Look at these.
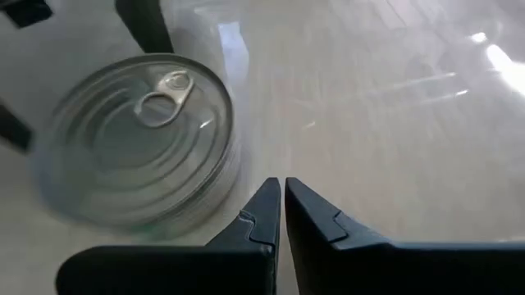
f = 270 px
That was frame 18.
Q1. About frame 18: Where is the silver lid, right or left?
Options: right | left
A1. left

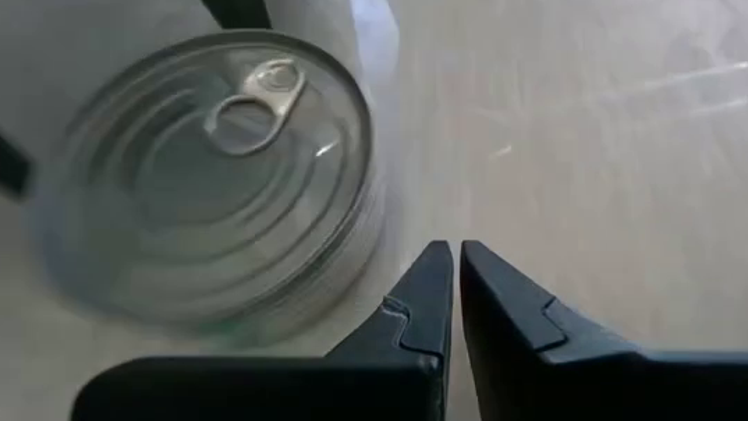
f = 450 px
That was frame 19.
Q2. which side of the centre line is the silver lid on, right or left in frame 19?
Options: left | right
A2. left

